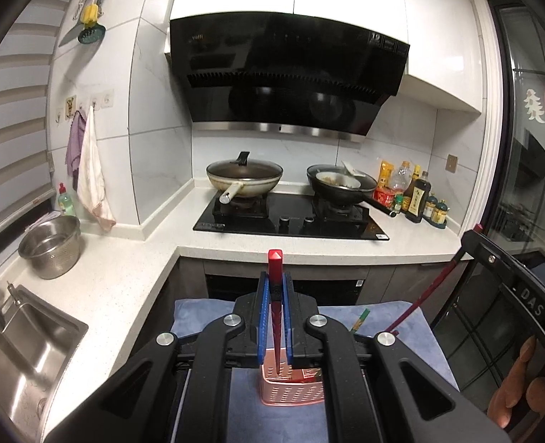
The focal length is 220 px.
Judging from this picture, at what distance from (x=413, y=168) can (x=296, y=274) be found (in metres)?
0.958

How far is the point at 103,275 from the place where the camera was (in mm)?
482

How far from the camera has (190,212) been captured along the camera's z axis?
892 mm

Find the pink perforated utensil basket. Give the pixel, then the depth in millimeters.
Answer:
(292, 389), 262 millimeters

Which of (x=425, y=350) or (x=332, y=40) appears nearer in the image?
(x=425, y=350)

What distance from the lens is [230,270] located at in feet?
2.384

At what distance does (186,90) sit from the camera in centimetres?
80.8

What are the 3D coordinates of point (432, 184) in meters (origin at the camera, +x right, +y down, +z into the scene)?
(1.014, -0.235, 1.115)

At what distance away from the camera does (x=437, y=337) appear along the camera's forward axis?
3.526 ft

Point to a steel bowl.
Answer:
[50, 245]

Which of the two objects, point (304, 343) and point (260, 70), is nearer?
point (304, 343)

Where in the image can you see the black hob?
(292, 216)

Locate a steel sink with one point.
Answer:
(29,349)

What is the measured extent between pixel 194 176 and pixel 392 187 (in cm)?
113.6

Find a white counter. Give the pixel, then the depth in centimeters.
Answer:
(107, 285), 45.6 centimeters

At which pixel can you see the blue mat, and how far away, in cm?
(203, 310), 51.6 cm

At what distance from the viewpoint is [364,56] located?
577 millimetres

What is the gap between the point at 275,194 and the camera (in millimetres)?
1146

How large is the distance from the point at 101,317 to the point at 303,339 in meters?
0.536

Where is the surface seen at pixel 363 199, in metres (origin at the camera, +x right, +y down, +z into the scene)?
(0.345, -0.083, 0.777)

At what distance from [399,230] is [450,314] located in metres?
0.729

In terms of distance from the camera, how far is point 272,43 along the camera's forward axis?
1.893 feet

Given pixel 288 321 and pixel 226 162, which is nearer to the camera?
pixel 288 321
